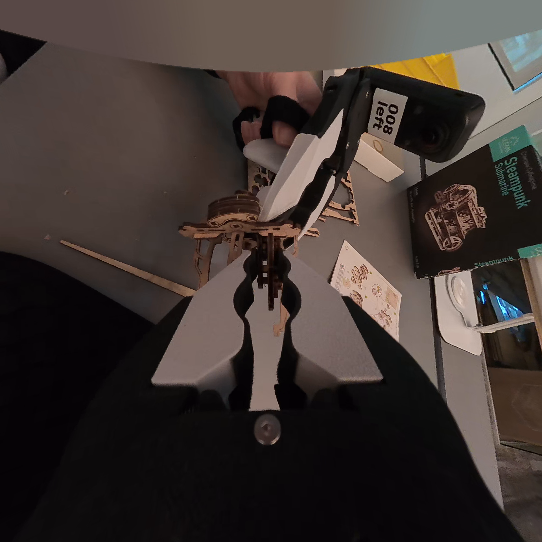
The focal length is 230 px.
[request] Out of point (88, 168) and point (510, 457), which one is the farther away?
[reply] point (510, 457)
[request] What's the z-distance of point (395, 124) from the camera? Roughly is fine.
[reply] roughly 0.19 m
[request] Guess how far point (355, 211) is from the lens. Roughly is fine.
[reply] roughly 0.34 m
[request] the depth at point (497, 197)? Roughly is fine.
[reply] roughly 0.33 m
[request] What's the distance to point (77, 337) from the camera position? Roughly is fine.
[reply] roughly 0.14 m
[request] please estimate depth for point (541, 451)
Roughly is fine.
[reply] roughly 1.72 m
